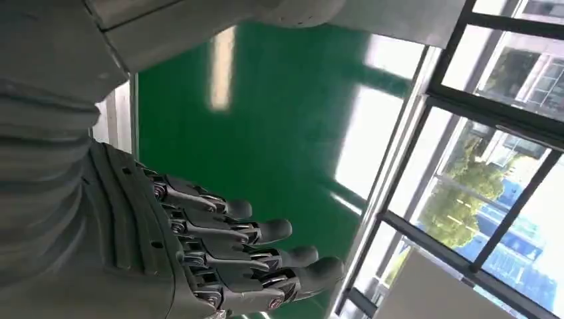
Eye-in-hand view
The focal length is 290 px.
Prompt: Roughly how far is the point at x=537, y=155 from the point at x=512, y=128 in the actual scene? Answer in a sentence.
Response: The 3D distance between the point at x=537, y=155 and the point at x=512, y=128 comes to 0.8 ft.

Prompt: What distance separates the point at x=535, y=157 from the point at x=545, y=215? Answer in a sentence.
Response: In the real scene, the point at x=535, y=157 and the point at x=545, y=215 are separated by 1.4 ft, point to point.

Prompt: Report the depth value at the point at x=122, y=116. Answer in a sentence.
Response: From the lens, the point at x=122, y=116 is about 1.1 ft away.

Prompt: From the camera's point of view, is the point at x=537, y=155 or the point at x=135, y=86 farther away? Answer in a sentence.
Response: Out of the point at x=135, y=86 and the point at x=537, y=155, the one further from the camera is the point at x=537, y=155.

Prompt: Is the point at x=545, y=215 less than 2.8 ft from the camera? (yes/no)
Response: No

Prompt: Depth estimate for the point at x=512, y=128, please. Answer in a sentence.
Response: In this image, the depth of the point at x=512, y=128 is roughly 6.9 ft.

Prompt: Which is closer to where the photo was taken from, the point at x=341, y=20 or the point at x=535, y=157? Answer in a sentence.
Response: Looking at the point at x=341, y=20 and the point at x=535, y=157, what sits nearer the lens is the point at x=341, y=20.

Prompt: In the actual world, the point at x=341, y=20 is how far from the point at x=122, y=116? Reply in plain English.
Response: Straight-line distance, the point at x=341, y=20 to the point at x=122, y=116: 1.1 ft.

